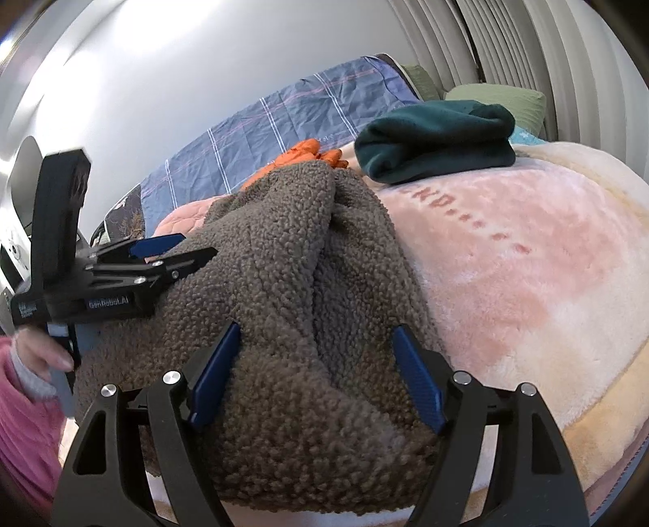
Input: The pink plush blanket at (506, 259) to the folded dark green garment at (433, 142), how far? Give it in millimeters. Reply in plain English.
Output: approx 209 millimetres
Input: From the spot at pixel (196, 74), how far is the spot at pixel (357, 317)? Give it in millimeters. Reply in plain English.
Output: About 1536 millimetres.
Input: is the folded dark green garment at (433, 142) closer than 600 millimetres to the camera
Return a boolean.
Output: True
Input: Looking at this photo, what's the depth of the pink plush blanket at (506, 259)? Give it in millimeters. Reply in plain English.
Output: About 145 millimetres from the camera.
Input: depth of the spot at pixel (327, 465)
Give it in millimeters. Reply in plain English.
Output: I'd say 57 millimetres.
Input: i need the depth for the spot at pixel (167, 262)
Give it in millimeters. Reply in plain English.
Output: Maybe 127 millimetres.
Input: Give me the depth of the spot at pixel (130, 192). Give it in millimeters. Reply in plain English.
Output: The depth is 1118 millimetres.
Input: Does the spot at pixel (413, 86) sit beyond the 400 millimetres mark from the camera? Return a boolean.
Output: True
